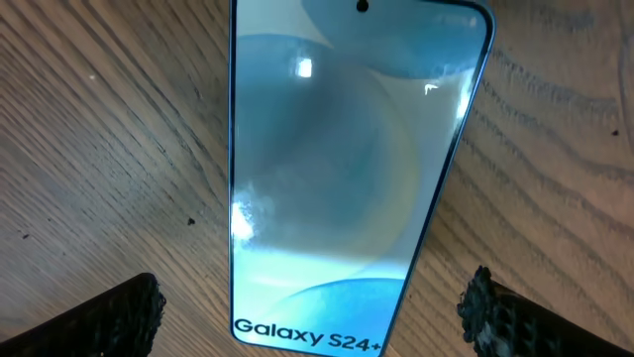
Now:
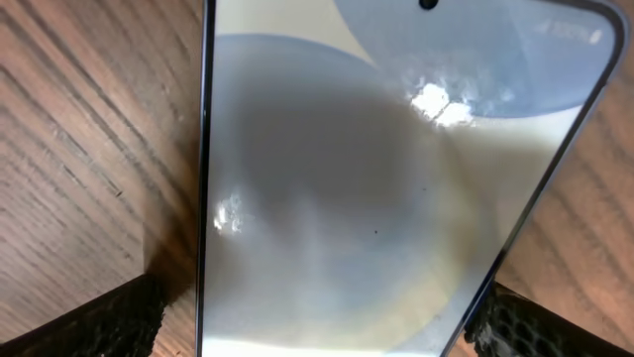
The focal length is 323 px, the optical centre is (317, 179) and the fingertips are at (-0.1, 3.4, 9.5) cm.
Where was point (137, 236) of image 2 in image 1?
[175, 182]
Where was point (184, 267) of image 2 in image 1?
[208, 204]
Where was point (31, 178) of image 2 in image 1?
[109, 143]
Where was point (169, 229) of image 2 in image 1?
[197, 177]
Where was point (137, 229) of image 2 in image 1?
[175, 177]
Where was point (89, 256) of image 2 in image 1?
[145, 198]
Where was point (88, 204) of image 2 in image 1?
[144, 160]
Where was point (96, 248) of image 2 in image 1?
[149, 192]
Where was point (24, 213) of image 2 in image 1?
[105, 167]
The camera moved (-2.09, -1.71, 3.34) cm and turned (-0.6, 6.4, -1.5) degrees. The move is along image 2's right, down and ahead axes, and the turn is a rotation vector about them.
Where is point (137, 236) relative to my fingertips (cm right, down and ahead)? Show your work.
In image 1: (175, 182)
Lens distortion: small
With the camera's turn undone = (175, 182) rotated by (0.6, -6.4, 1.5) degrees = (130, 174)
Shift in y = 174 − 236 = -62 px
Pixels from centre = 174 − 179 = -5 px
Depth = (focal length × move down − pixels from centre × move ahead) ÷ shift = (323 × (-1.71) − (-5) × 3.34) ÷ (-62) = (-552.33 − (-16.7)) ÷ (-62) = -535.63 ÷ (-62) = 8.6 cm
Right of the camera = (x − centre x) × depth ÷ focal length = (137 − 317) × 8.6 ÷ 323 = -4.8 cm
Down from the camera = (y − centre y) × depth ÷ focal length = (236 − 179) × 8.6 ÷ 323 = 1.5 cm
From the fingertips = (right, down, depth) − fingertips = (-4.8, 1.5, 8.6) − (-0.1, 3.4, 9.5) = (-4.7, -1.9, -0.9) cm
Is that point where the fingertips would close? no
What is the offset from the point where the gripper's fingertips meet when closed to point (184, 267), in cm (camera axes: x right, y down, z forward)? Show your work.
In image 1: (208, 204)
Lens distortion: small
With the camera's turn undone = (208, 204) rotated by (0.6, -6.4, 1.5) degrees = (166, 198)
Shift in y = 198 − 267 = -69 px
Pixels from centre = 198 − 179 = 19 px
Depth = (focal length × move down − pixels from centre × move ahead) ÷ shift = (323 × (-1.71) − 19 × 3.34) ÷ (-69) = (-552.33 − 63.46) ÷ (-69) = -615.79 ÷ (-69) = 8.9 cm
Right of the camera = (x − centre x) × depth ÷ focal length = (184 − 317) × 8.9 ÷ 323 = -3.7 cm
Down from the camera = (y − centre y) × depth ÷ focal length = (267 − 179) × 8.9 ÷ 323 = 2.4 cm
From the fingertips = (right, down, depth) − fingertips = (-3.7, 2.4, 8.9) − (-0.1, 3.4, 9.5) = (-3.6, -1.0, -0.6) cm
Is that point where the fingertips would close? maybe
